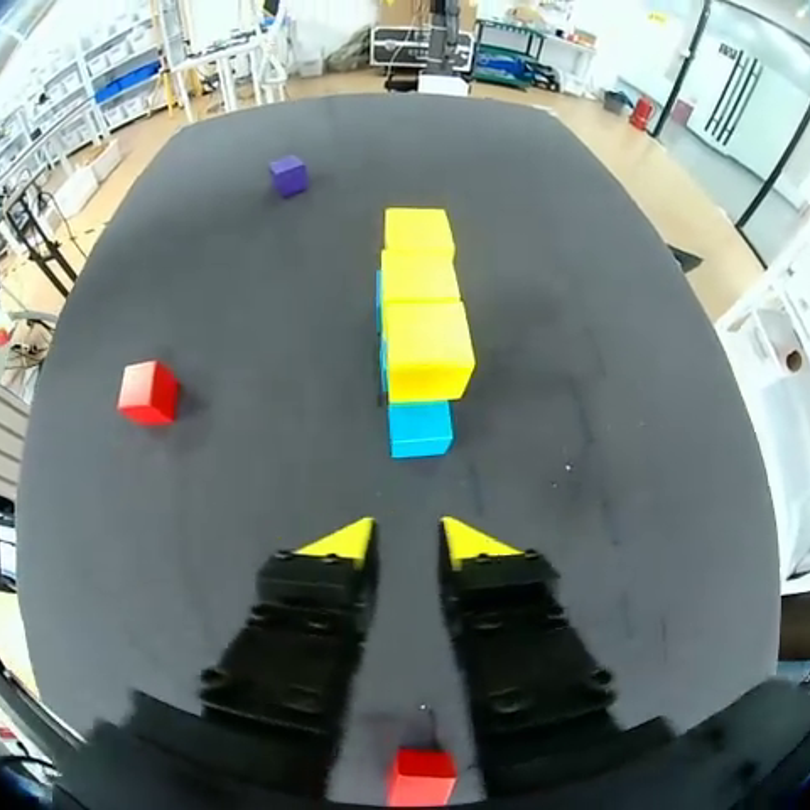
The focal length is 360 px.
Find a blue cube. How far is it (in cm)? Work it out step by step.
Pixel: (419, 426)
Opposite edges: (391, 432), (451, 428)
Size in pixels = sqrt((451 - 391)^2 + (432 - 428)^2) = 60 px
Physical size: about 3.0 cm
Depth = focal length * physical size / size in pixels = 360 * 3.0 / 60 = 18.0 cm
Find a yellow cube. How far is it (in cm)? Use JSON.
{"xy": [431, 350], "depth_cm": 12.6}
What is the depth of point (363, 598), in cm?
8.5
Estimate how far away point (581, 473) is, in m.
0.203
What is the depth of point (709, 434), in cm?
22.4
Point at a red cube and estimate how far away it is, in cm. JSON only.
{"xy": [149, 387], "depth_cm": 16.8}
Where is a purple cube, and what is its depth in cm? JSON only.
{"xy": [287, 169], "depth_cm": 26.9}
